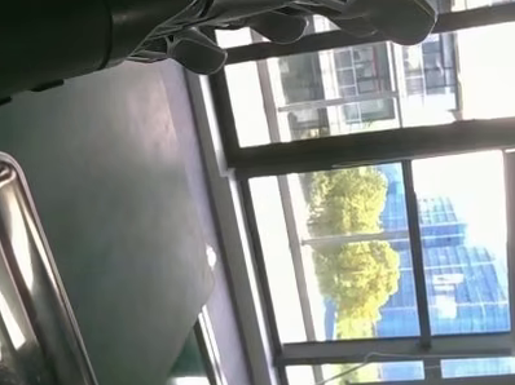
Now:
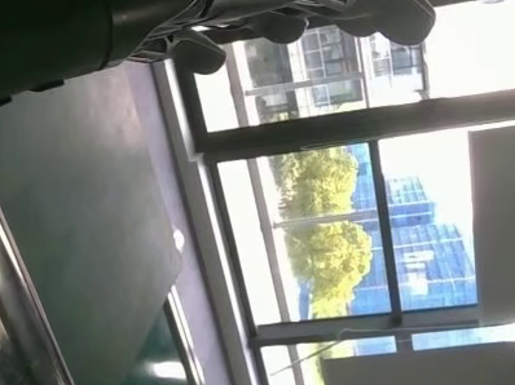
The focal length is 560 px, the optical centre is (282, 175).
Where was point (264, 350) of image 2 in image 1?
[289, 369]
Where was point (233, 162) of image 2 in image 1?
[264, 178]
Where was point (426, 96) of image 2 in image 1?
[459, 116]
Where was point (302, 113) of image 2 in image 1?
[332, 129]
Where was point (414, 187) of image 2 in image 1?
[445, 208]
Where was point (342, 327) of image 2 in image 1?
[368, 350]
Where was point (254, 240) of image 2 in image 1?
[282, 258]
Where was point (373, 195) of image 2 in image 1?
[403, 215]
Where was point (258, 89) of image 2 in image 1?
[290, 106]
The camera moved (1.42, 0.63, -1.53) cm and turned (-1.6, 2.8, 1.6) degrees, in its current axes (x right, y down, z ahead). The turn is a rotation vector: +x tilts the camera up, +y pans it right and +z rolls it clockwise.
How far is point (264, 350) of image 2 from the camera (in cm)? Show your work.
In image 1: (289, 369)
Lens distortion: small
Without the rotation = (289, 369) rotated by (1.6, -2.8, -1.6) degrees = (267, 352)
Parallax in x = 267 - 264 = 3 px, too small to triangulate
Depth: about 345.9 cm
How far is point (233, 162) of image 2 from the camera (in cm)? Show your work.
In image 1: (264, 178)
Lens distortion: small
Without the rotation = (264, 178) rotated by (1.6, -2.8, -1.6) degrees = (236, 163)
Parallax in x = 236 - 233 = 3 px, too small to triangulate
Depth: about 328.6 cm
